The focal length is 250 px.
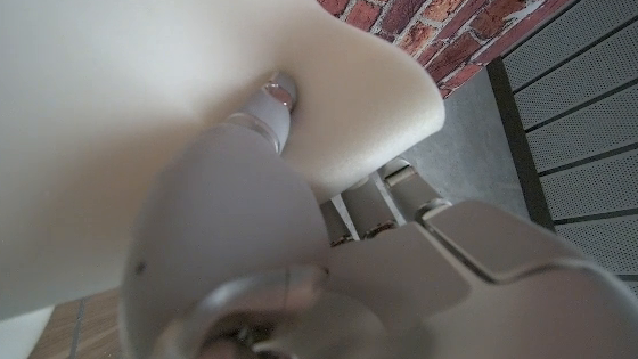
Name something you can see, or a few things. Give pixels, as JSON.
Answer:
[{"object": "foam", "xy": [117, 86]}]

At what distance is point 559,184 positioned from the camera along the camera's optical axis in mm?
1114

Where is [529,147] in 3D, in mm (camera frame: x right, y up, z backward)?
(958, 134, -1222)

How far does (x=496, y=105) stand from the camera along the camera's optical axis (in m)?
1.364

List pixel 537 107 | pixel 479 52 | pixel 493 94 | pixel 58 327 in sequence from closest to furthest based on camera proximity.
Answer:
1. pixel 58 327
2. pixel 479 52
3. pixel 537 107
4. pixel 493 94

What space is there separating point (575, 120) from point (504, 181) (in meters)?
0.318

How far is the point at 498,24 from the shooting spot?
54.1 cm

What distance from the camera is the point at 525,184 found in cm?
123.1

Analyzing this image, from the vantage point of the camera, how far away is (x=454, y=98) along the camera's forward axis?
4.116 ft

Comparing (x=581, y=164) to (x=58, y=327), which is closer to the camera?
(x=58, y=327)

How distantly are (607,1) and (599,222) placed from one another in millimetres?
747

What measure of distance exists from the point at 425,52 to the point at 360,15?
7.87 inches

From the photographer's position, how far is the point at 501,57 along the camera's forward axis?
135.8 cm

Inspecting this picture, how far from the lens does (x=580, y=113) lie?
3.489 feet

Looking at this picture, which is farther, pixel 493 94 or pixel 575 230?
pixel 493 94

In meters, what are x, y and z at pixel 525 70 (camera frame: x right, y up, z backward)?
(0.963, 0.470, -1.253)

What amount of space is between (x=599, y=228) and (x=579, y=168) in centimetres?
21.7

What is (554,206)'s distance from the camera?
1127mm
